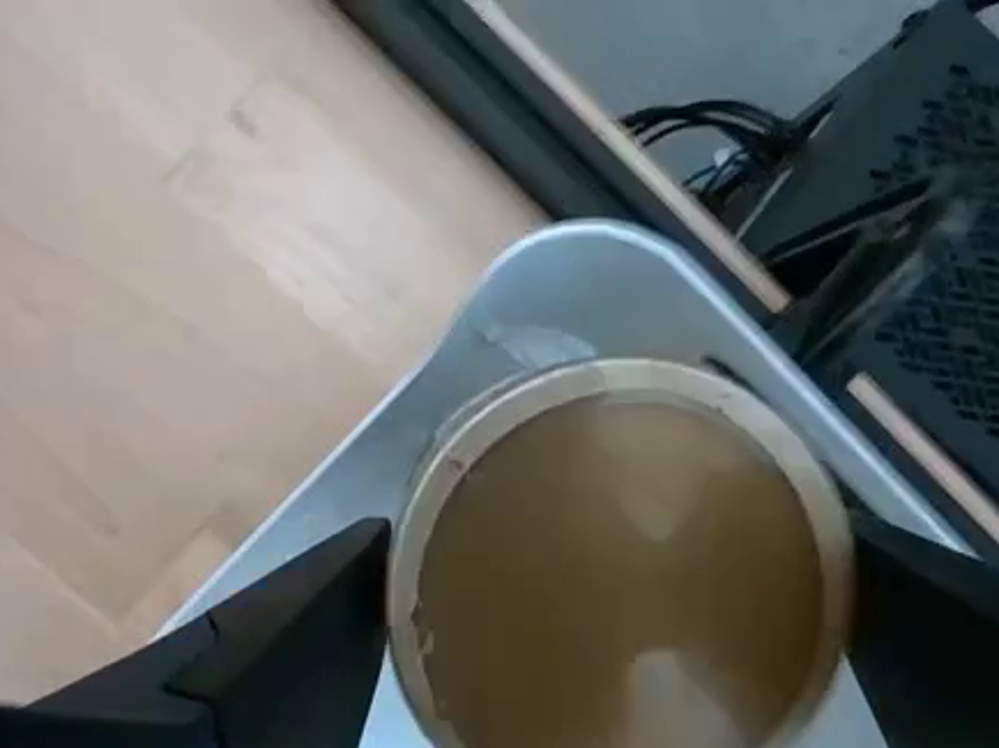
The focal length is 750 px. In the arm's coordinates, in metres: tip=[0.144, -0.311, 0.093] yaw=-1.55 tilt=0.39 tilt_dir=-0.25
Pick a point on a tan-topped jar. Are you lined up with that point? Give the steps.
Tan-topped jar: pixel (618, 585)
Going straight down, the gripper lands at: (600, 545)
Gap right in the picture: about -0.002 m
Gap up in the picture: about -0.003 m
Picture right, in the arm's axes = (cos(yaw), sin(yaw)) = (cos(-1.55), sin(-1.55)) = (0.021, -1.000)
Picture up, in the arm's axes = (-sin(yaw), cos(yaw)) = (1.000, 0.021)
Move = gap right * picture right + gap up * picture up = -0.002 * (0.021, -1.000) + (-0.003) * (1.000, 0.021) = (-0.003, 0.002) m
Target = tip + move = (0.144, -0.311) + (-0.003, 0.002) = (0.141, -0.309) m
Distance to move = sqrt((-0.003)^2 + 0.002^2) = 0.004 m
Lined up (within 0.02 m)? 0.004 < 0.02, so yes
